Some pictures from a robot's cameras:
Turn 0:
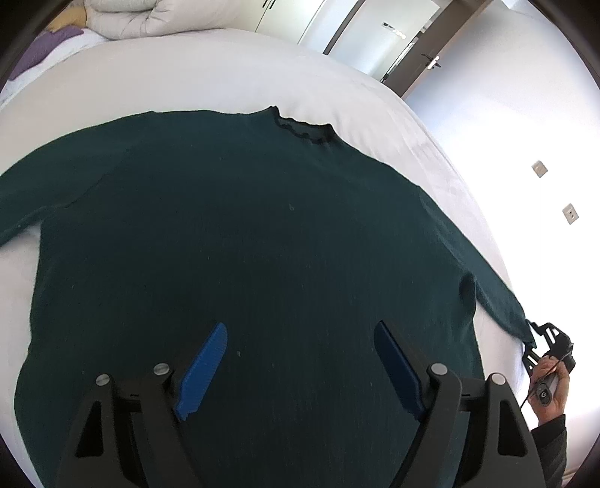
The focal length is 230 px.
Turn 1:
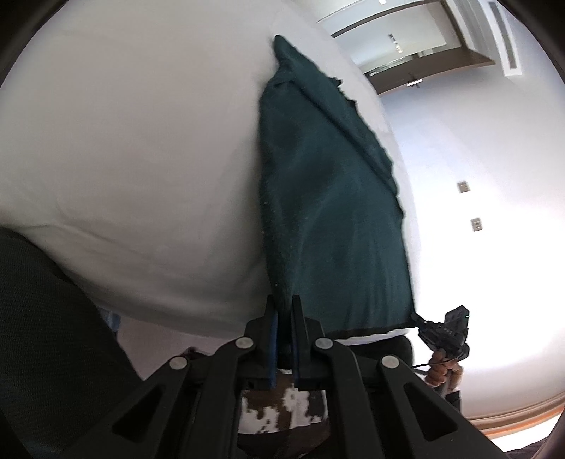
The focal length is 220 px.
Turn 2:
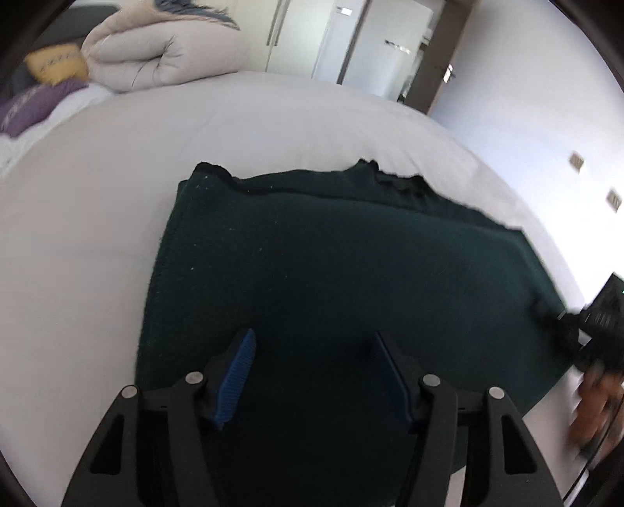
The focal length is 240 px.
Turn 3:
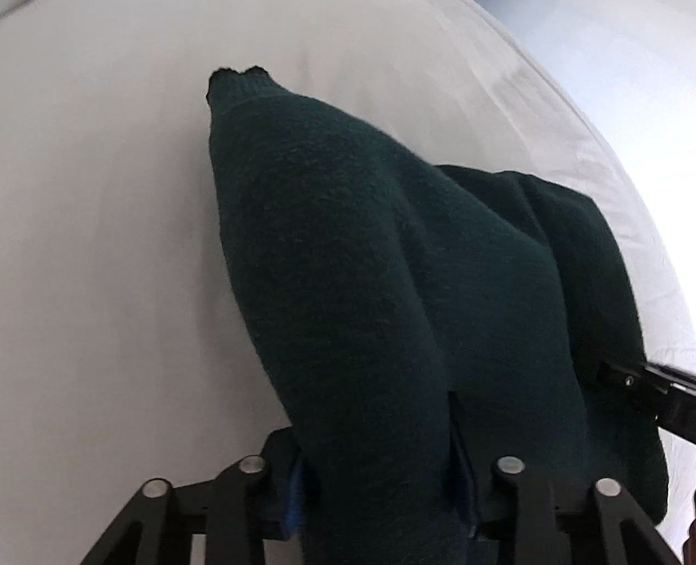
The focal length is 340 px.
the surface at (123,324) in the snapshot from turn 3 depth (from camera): 5 inches
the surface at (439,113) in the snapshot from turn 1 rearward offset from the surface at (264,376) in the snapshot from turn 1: 54 inches
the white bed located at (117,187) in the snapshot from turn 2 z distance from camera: 7 inches
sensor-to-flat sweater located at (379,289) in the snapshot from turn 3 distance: 3 inches
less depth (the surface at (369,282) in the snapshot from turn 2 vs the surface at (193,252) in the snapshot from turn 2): the surface at (193,252) in the snapshot from turn 2
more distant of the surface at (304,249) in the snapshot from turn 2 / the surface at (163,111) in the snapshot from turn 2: the surface at (163,111) in the snapshot from turn 2
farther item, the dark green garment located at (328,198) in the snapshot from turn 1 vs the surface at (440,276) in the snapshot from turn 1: the surface at (440,276) in the snapshot from turn 1
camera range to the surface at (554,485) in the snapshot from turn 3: 2 inches
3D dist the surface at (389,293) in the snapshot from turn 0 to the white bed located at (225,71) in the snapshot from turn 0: 19 inches
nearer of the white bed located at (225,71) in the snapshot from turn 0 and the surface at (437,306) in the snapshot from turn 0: the surface at (437,306) in the snapshot from turn 0
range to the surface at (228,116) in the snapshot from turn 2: 13 inches
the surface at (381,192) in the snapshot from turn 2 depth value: 10 inches
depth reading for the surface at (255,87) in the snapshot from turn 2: 22 inches
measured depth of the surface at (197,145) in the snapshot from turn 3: 7 inches
